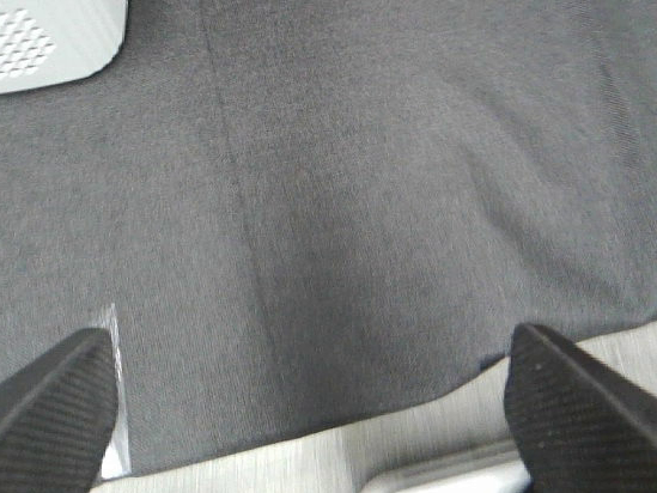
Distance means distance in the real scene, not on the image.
<question>Can you measure pixel (224, 488) to pixel (348, 302)?</question>
<answer>13.7 cm</answer>
<question>how far away is pixel (348, 302) from the camera in this shot</question>
<answer>39.3 cm</answer>
<question>Is pixel (420, 55) in excess of 18 cm from the lens?</question>
<answer>Yes</answer>
<question>how far away is pixel (420, 327) from the camera in this shot</question>
<answer>39.2 cm</answer>
<question>the depth at pixel (126, 5)?</question>
<answer>41.0 cm</answer>
<question>If I'm looking through this camera, how far away is pixel (0, 281)?</question>
<answer>38.5 cm</answer>
<question>What's the spatial distance between pixel (0, 281) and pixel (508, 147)?</question>
<answer>35.4 cm</answer>
<question>distance from camera to pixel (508, 147)?</question>
<answer>41.7 cm</answer>
